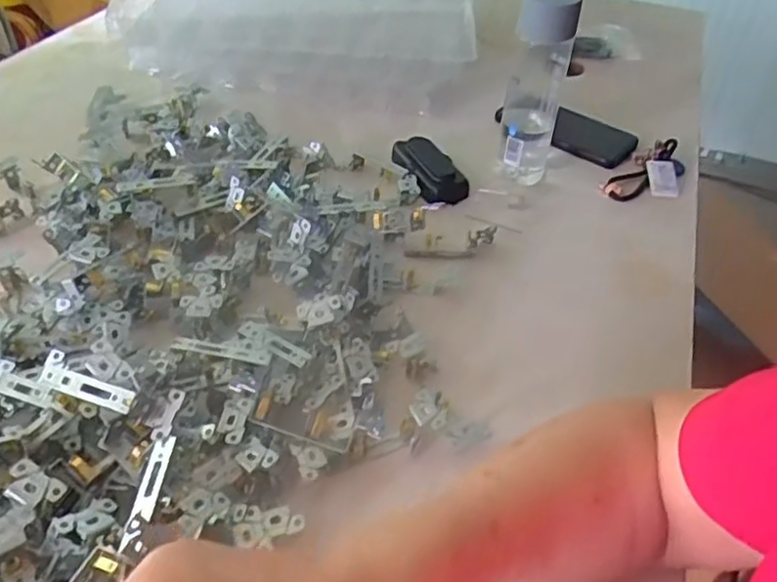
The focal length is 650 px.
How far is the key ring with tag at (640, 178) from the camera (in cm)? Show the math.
Opposite edges: (600, 188), (675, 152)
Actual size ≈ 9.3 cm
Apparent size = √((675 − 600)² + (188 − 152)²) = 83 px
Depth = focal length × actual size / apparent size = 650 × 9.3 / 83 = 72.8 cm
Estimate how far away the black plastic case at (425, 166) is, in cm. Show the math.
Opposite edges: (404, 140), (457, 203)
Actual size ≈ 8.9 cm
Apparent size = √((457 − 404)² + (203 − 140)²) = 82 px
Depth = focal length × actual size / apparent size = 650 × 8.9 / 82 = 70.5 cm
